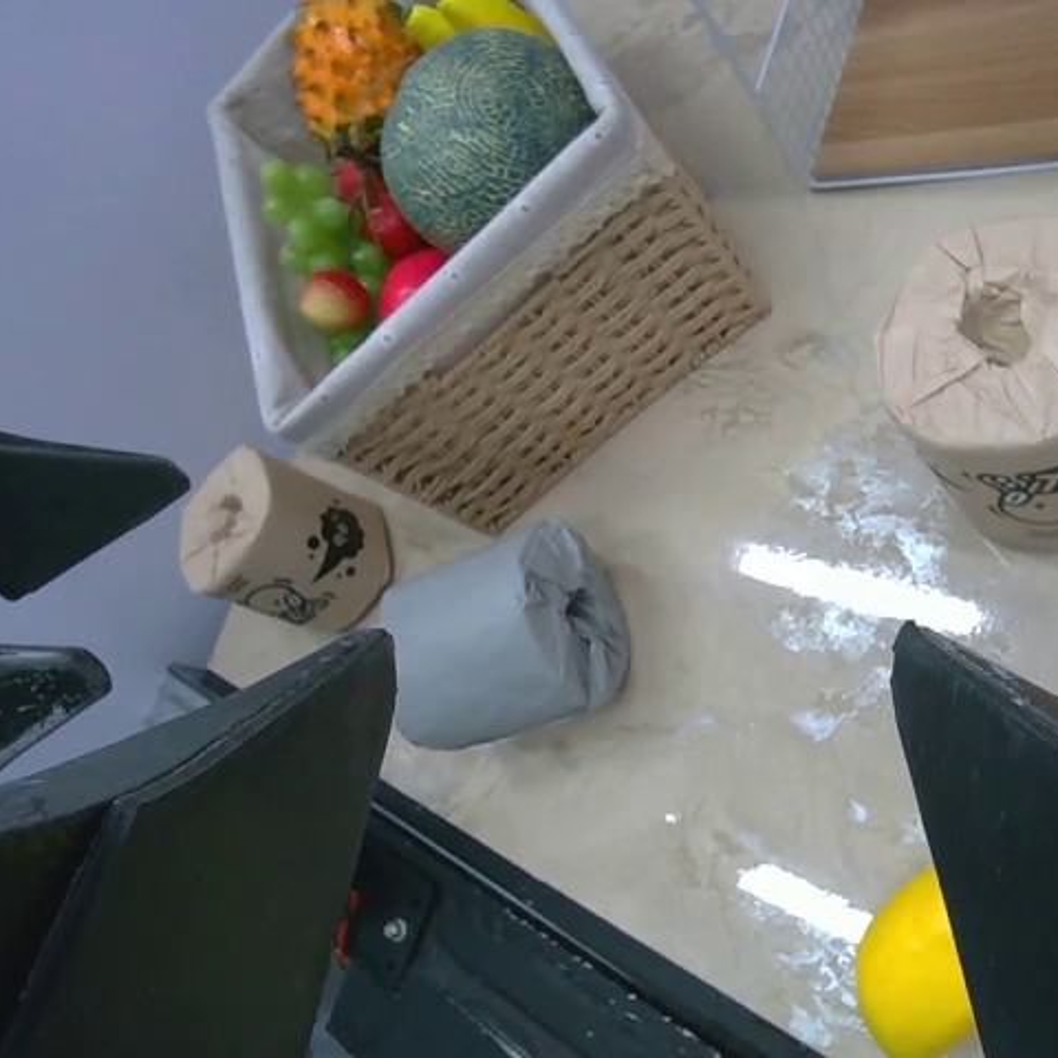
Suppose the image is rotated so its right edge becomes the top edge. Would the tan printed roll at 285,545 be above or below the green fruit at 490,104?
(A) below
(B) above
A
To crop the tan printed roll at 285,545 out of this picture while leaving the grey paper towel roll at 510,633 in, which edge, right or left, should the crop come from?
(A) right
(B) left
B
